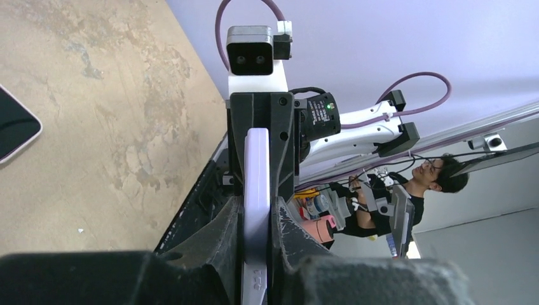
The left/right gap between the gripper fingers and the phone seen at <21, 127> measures 25.3 cm to the left.
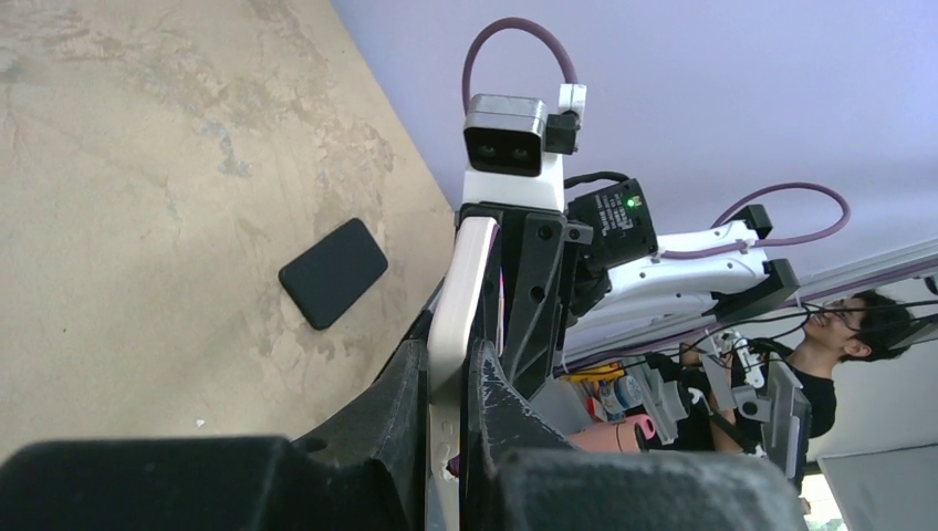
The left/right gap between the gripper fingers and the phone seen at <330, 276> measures 13.9 cm to the left.
